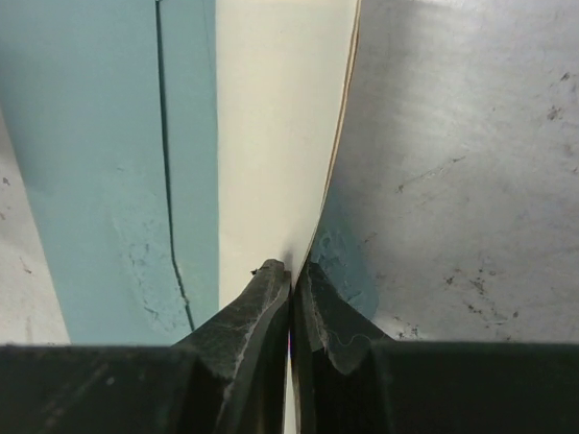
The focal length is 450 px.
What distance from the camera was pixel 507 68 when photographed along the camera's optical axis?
0.11 metres

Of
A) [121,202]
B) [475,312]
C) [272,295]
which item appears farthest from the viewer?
[121,202]

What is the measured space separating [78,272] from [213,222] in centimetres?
9.4

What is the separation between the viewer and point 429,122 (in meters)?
0.13

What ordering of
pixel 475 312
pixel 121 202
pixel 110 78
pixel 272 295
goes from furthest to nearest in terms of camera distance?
pixel 121 202
pixel 110 78
pixel 475 312
pixel 272 295

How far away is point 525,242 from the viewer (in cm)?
12.6

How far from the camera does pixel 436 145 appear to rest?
0.13 metres

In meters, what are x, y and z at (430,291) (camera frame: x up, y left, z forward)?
(-0.024, -0.045, 0.144)

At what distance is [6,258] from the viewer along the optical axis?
9.68 inches

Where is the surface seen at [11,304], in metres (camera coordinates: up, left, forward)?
(-0.050, 0.159, 0.262)

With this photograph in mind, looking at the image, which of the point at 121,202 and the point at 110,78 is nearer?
the point at 110,78

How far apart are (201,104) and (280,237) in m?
0.05

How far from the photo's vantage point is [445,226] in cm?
13.4

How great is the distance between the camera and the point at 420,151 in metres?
0.13

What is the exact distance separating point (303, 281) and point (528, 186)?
6.6 cm

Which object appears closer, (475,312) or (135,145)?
(475,312)

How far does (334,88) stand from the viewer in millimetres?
128

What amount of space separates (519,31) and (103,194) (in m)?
0.16

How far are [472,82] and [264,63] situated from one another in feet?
0.20

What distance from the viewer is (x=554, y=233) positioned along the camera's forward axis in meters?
0.12

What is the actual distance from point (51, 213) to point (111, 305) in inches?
2.02

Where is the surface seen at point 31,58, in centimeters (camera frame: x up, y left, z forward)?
(6.4, 10.4, 18.3)

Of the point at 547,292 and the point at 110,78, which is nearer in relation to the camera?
the point at 547,292
